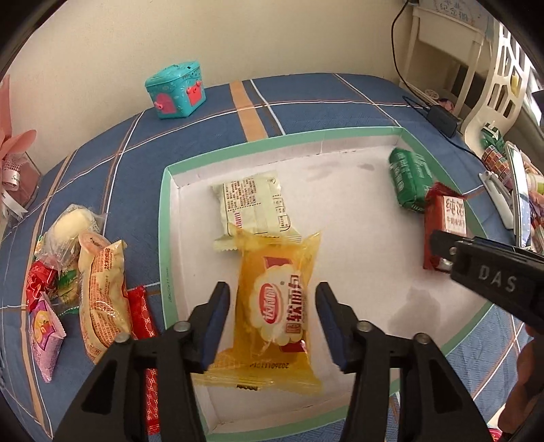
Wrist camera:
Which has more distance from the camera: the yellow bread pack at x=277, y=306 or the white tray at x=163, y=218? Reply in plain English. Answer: For the white tray at x=163, y=218 versus the yellow bread pack at x=277, y=306, the deeper object is the white tray.
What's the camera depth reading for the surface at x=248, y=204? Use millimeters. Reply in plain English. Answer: The distance between the camera and the surface at x=248, y=204 comes out to 163 mm.
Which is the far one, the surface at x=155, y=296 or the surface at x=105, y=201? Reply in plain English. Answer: From the camera's viewpoint, the farther of the surface at x=155, y=296 and the surface at x=105, y=201 is the surface at x=105, y=201.
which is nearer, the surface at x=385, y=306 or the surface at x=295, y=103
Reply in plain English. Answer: The surface at x=385, y=306 and the surface at x=295, y=103 differ in depth, and the closer of them is the surface at x=385, y=306.
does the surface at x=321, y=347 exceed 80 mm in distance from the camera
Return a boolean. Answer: true
